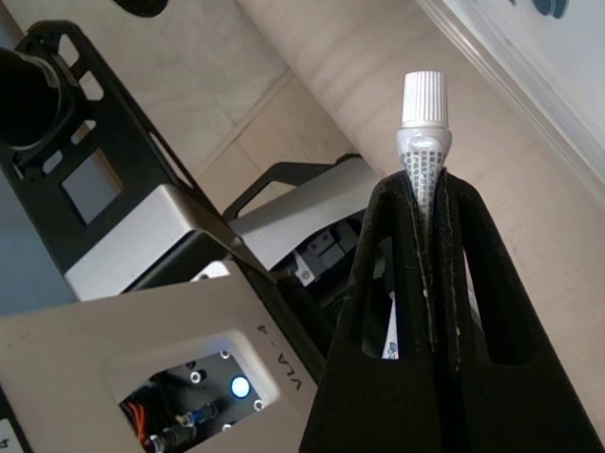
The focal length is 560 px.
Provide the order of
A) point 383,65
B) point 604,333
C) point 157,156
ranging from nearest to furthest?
point 604,333 → point 383,65 → point 157,156

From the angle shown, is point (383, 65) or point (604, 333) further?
point (383, 65)

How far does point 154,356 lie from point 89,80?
1.136 feet

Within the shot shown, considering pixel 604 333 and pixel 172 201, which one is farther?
pixel 172 201

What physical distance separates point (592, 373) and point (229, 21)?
1322mm

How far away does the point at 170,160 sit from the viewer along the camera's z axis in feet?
1.885

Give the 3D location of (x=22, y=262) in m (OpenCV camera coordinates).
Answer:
(-0.519, 0.065, 1.121)

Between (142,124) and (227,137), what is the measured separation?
31.33 inches

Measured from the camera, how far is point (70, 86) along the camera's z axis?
58.2cm

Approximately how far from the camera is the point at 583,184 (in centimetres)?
21.1

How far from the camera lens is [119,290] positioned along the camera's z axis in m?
0.544

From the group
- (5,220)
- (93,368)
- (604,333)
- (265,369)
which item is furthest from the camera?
(5,220)

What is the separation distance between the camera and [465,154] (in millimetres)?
237

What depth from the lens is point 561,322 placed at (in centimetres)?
21.3

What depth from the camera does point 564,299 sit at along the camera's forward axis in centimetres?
21.3

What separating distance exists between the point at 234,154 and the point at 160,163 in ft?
2.682

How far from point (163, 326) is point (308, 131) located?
0.909 m

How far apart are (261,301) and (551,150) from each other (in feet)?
1.106

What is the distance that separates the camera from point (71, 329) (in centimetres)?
32.1

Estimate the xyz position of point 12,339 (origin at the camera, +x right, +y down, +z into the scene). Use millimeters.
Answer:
(-137, 54, 287)

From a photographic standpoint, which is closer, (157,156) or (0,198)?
(157,156)

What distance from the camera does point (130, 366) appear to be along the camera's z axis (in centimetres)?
34.1

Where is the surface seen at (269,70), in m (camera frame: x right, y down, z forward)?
(-0.072, -0.365, 1.301)
